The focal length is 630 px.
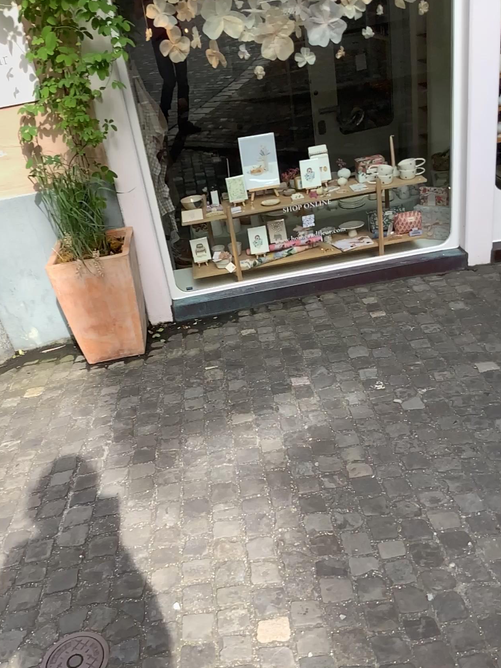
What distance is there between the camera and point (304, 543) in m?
2.03

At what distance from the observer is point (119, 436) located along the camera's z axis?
277 cm

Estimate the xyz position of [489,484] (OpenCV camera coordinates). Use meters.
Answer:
(0.82, 0.52, 2.21)

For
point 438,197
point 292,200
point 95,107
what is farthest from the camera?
point 438,197

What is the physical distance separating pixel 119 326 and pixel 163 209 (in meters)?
1.48

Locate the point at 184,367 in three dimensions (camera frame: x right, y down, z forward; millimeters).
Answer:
(-341, 175, 3295)

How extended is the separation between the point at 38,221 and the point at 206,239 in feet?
3.74

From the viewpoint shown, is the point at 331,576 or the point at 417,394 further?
the point at 417,394

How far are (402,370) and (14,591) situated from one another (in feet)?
6.14

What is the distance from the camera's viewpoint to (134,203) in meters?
4.15

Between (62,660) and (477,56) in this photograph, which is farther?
(477,56)

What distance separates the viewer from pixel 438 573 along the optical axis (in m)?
1.88

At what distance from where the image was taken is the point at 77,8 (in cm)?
276

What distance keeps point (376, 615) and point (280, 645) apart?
0.93 feet

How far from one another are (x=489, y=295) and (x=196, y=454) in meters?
1.95

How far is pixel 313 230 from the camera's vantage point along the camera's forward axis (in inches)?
169

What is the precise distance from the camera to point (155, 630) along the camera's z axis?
178 centimetres

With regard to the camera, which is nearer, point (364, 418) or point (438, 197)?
point (364, 418)

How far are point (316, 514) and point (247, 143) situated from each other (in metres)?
2.60

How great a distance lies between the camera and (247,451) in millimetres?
2532

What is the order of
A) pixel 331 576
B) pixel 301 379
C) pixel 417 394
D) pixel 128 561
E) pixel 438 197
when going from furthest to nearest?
1. pixel 438 197
2. pixel 301 379
3. pixel 417 394
4. pixel 128 561
5. pixel 331 576

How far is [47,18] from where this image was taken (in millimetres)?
2828

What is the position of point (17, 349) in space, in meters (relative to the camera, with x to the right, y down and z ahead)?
(-1.39, 0.09, 3.76)
